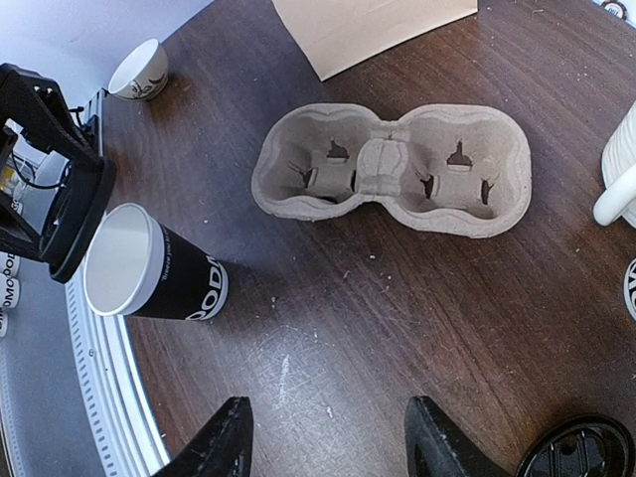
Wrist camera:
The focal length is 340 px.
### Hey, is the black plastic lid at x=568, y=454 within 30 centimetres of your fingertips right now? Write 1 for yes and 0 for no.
1

